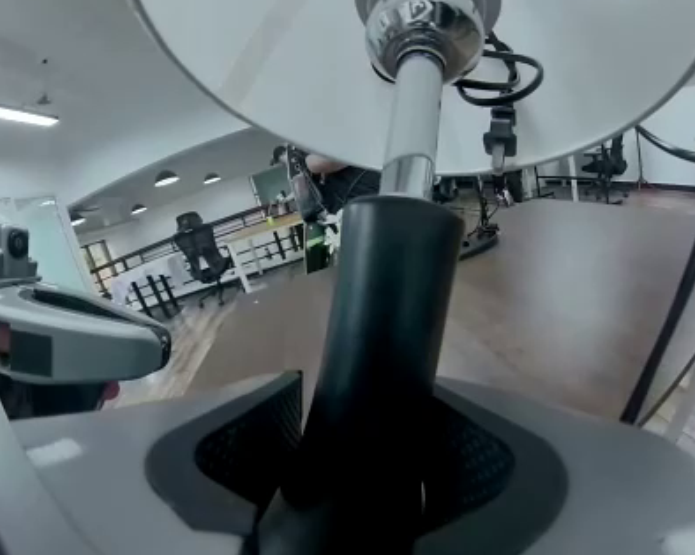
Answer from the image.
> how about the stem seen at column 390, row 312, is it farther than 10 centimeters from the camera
nope
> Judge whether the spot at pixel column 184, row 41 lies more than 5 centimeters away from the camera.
yep
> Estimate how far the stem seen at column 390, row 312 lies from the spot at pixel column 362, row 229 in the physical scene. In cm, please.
2.5 centimeters
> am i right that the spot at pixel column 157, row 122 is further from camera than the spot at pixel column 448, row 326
yep
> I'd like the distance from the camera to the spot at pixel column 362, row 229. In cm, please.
7.4 centimeters
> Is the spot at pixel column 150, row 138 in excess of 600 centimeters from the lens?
nope
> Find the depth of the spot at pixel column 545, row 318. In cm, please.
31.1 centimeters
